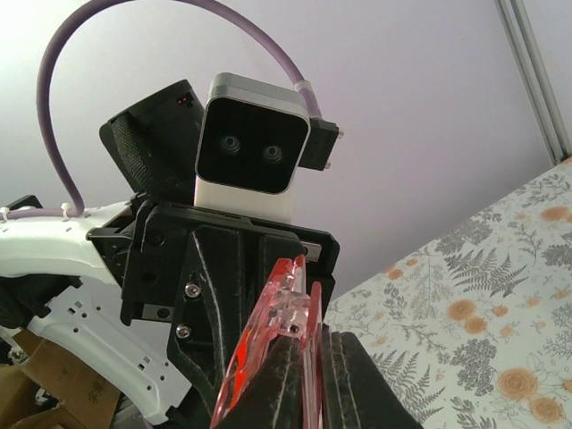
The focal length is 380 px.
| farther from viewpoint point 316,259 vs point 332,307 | point 332,307 |
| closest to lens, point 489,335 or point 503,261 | point 489,335 |
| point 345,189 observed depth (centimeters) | 75.2 |
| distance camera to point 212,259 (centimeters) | 15.5 |
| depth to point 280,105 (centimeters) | 15.3 |
